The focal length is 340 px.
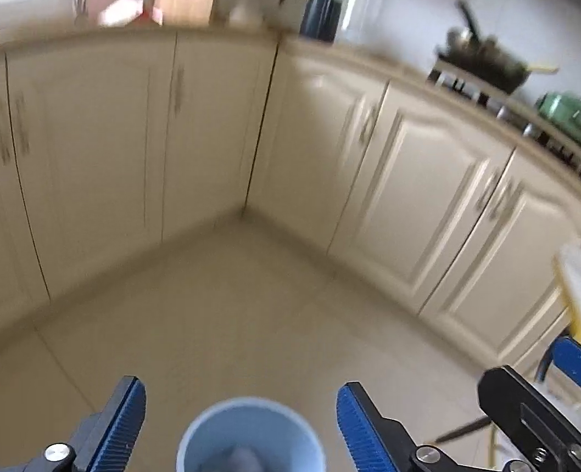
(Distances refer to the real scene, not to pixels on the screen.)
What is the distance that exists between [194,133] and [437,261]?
2.707 feet

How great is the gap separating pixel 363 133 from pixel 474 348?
0.774 meters

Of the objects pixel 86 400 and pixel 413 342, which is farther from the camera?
pixel 413 342

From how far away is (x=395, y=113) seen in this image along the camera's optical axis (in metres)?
0.920

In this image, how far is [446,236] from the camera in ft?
3.145

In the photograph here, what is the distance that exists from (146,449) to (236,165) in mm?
957

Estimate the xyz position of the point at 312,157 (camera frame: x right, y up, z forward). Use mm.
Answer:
(77, 265, 1139)

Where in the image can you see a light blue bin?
(255,420)

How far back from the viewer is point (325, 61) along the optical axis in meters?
0.971

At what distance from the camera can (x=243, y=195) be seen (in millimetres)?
1350

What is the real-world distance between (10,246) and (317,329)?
0.866 meters

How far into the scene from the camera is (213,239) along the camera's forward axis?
1.227 m

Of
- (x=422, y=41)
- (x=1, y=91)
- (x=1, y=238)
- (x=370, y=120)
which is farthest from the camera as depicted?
(x=422, y=41)

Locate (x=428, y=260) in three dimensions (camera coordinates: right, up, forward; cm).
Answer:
(43.3, -6.2, 102.3)

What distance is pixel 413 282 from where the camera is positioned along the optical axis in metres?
1.081

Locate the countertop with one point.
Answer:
(403,72)

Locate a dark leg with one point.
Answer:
(459, 431)

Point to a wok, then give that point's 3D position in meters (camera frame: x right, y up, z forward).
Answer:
(480, 55), at (0.592, 0.569, 0.827)

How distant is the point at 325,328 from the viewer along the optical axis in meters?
1.007

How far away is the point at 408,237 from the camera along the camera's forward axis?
1040 millimetres

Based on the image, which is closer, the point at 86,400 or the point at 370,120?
the point at 86,400
